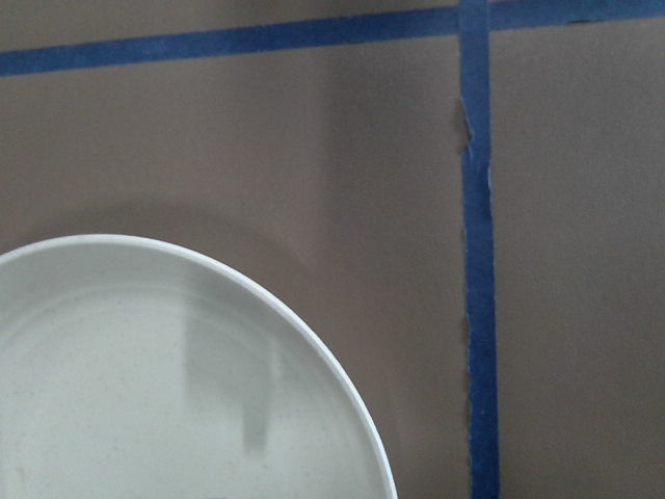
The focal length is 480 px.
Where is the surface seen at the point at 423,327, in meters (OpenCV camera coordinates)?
(0.032, 0.029, 0.174)

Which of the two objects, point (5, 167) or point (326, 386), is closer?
point (326, 386)

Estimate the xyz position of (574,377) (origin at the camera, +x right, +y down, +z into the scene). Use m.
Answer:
(0.083, 0.045, 0.166)

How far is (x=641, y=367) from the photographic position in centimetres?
16.3

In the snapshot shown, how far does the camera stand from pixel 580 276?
0.17 meters

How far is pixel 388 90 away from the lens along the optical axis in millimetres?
174

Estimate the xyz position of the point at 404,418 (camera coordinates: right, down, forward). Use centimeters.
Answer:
(2.6, 6.3, 17.6)

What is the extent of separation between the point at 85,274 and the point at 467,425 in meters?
0.15

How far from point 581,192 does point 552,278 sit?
0.03 meters

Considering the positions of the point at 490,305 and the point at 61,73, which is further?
the point at 61,73

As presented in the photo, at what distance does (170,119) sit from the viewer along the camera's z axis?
18.7 centimetres

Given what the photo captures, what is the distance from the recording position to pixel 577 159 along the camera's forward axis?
0.17m

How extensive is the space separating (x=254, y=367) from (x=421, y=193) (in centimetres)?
8.8

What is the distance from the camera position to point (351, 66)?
0.17m

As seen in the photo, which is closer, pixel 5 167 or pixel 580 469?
pixel 580 469

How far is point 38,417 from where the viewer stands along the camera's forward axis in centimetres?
19.0

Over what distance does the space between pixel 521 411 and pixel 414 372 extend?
0.129ft

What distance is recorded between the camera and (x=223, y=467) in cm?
18.1

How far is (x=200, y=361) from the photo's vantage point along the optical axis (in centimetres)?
18.0

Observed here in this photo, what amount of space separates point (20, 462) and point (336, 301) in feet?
0.47

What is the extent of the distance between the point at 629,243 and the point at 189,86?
0.17 m
